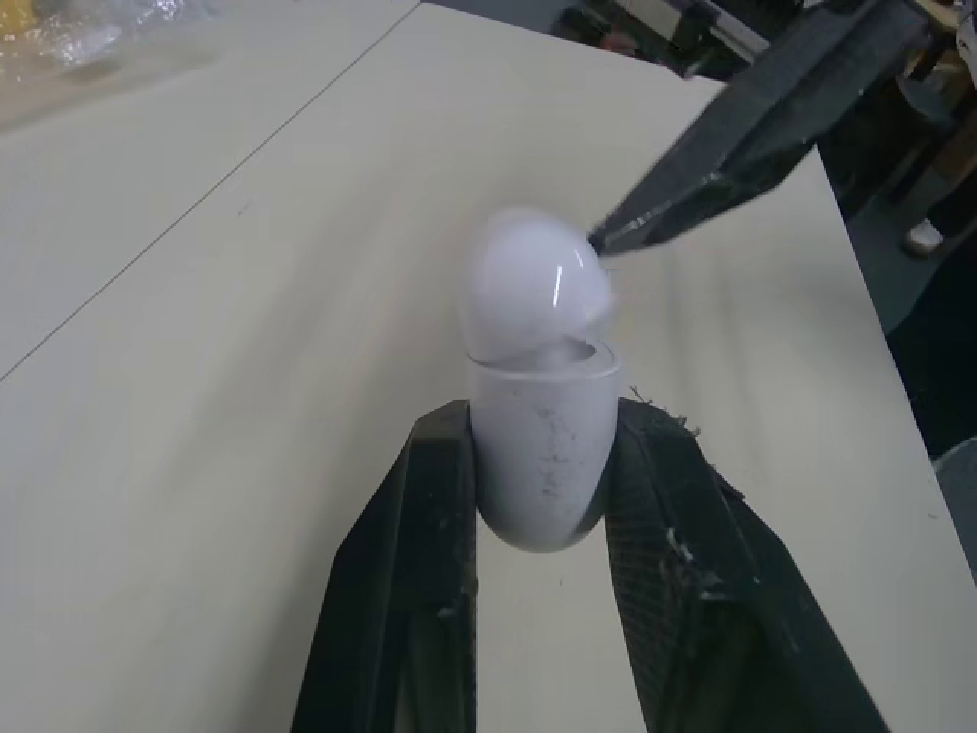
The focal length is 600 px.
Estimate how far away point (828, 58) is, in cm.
9.3
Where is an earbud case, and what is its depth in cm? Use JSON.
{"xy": [538, 460], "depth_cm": 7.4}
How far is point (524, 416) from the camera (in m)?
0.073
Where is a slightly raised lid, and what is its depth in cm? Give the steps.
Pixel: (527, 281)
Edges: (464, 299), (597, 258)
Size in the image = √((597 − 464)² + (299 − 258)²) = 139 px
True size ≈ 1.8 cm
Distance = focal length × true size / size in the image = 600 × 1.8 / 139 = 7.8 cm
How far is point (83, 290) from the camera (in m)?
0.265
